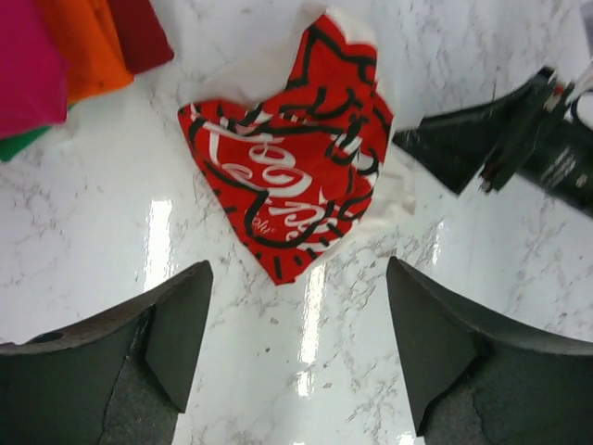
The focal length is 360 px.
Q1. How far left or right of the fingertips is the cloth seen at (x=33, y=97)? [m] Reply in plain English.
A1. Just about 0.170 metres to the left.

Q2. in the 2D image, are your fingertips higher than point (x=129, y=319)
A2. Yes.

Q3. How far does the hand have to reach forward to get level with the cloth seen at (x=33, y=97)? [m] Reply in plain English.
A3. The cloth seen at (x=33, y=97) is 0.128 metres ahead.

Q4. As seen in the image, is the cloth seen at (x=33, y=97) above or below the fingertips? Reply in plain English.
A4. The cloth seen at (x=33, y=97) appears above the fingertips in the image.

